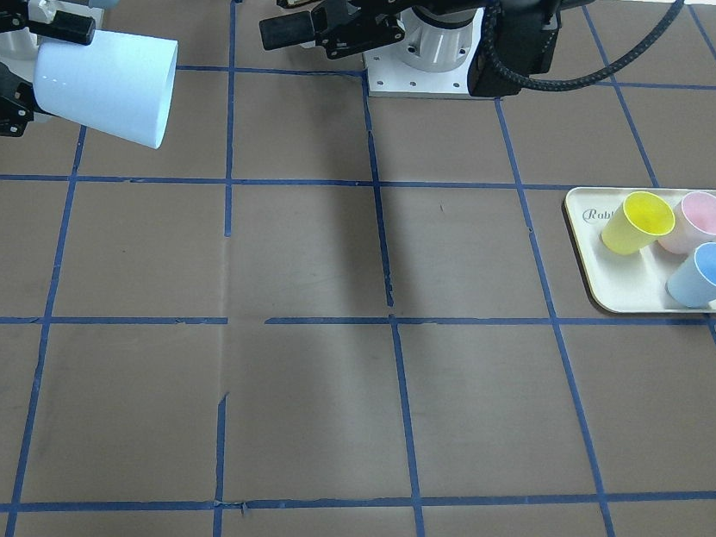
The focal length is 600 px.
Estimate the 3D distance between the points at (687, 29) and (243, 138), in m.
0.938
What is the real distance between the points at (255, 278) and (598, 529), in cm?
54.1
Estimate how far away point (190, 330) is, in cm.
84.1
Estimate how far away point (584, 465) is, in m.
0.775
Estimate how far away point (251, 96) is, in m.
1.063
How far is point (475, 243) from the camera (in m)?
0.937
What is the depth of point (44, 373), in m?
0.803
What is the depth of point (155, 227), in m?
0.920
